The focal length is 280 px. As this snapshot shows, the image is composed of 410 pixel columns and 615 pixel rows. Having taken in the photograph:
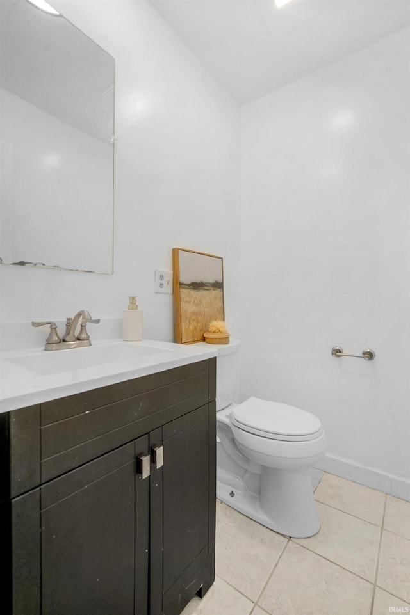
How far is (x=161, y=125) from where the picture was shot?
4.84ft

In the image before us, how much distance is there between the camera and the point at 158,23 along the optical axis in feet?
4.78

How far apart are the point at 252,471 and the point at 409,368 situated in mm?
1001

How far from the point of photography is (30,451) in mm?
506

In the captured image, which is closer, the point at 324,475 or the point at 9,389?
the point at 9,389

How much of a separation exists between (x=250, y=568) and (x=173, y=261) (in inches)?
54.2

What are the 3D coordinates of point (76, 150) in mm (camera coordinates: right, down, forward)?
(-502, -616, 1107)

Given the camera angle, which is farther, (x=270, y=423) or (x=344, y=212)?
(x=344, y=212)

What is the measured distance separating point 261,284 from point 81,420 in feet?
5.35

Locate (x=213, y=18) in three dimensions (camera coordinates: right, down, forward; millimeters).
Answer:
(42, -1512, 1482)

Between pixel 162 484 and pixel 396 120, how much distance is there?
6.70 feet

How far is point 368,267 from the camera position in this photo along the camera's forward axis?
163 centimetres

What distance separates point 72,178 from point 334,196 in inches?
57.5

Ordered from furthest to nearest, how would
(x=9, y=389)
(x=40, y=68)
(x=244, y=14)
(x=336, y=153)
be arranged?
(x=336, y=153) > (x=244, y=14) > (x=40, y=68) > (x=9, y=389)

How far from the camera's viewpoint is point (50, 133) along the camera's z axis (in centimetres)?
103

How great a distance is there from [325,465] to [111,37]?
250 centimetres

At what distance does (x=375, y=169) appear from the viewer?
1.60 m

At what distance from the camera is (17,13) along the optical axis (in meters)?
0.95

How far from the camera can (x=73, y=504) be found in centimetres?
57

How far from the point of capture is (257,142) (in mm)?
2045

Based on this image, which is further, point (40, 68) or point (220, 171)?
point (220, 171)

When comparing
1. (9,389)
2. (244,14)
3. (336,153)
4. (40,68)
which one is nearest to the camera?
(9,389)

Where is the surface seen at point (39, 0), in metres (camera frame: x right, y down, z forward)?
(-0.59, -1.09, 1.00)
